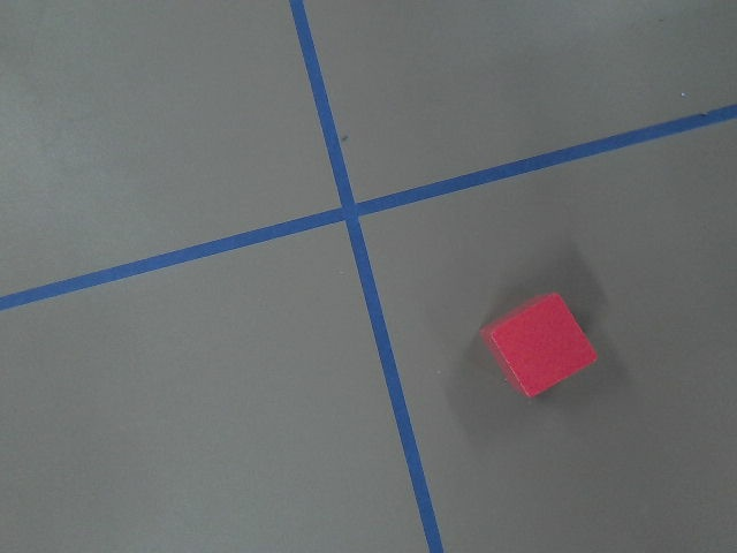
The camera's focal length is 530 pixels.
(1) Which sits in front relative to the camera, pixel (88, 81) or pixel (534, 316)?
Options: pixel (88, 81) | pixel (534, 316)
Solution: pixel (534, 316)
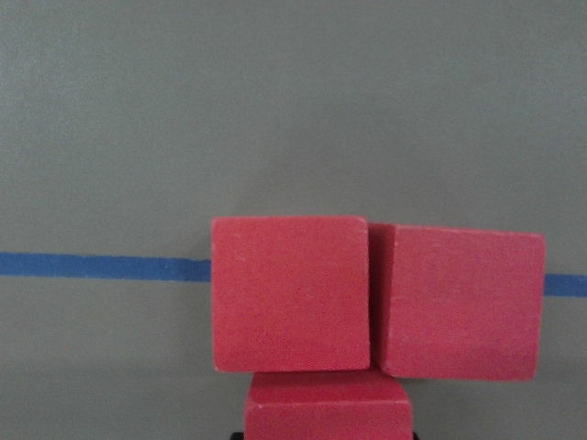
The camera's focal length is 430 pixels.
(2) Which sits in front relative to the camera, pixel (404, 35) or pixel (331, 420)?
Options: pixel (404, 35) | pixel (331, 420)
Solution: pixel (331, 420)
